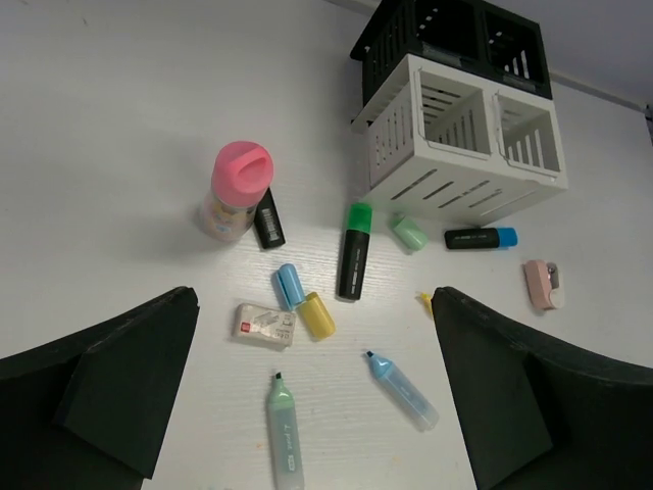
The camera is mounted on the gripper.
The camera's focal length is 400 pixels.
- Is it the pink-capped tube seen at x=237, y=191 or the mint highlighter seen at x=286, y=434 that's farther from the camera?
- The mint highlighter is farther.
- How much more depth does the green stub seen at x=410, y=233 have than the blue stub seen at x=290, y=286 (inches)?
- I'd say 2.8 in.
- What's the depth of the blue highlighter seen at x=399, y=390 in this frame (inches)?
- The depth is 16.0 in.
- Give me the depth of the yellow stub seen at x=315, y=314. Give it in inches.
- The depth is 15.2 in.
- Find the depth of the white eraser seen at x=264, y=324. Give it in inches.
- It's about 14.5 in away.
